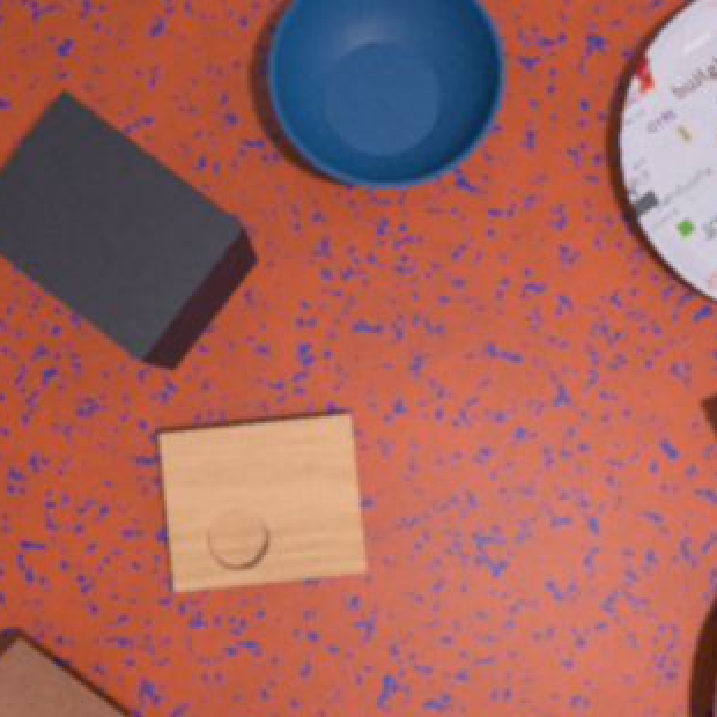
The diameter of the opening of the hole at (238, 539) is 3.1 cm.
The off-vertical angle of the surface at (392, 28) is 55 degrees.
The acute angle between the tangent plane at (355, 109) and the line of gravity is 90 degrees.
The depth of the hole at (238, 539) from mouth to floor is 0.6 cm.
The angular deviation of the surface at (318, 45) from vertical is 46 degrees.
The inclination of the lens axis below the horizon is 85 degrees.
